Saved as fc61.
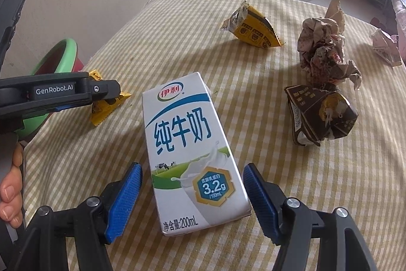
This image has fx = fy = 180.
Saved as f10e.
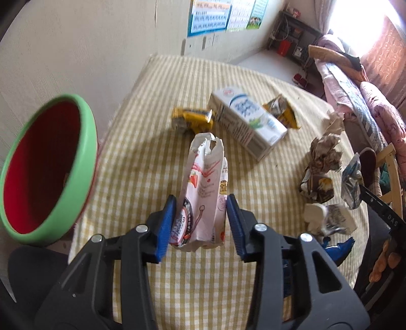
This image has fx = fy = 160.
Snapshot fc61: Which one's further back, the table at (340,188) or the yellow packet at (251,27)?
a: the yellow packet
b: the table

a

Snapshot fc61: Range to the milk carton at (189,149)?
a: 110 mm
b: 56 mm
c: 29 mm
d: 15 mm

a

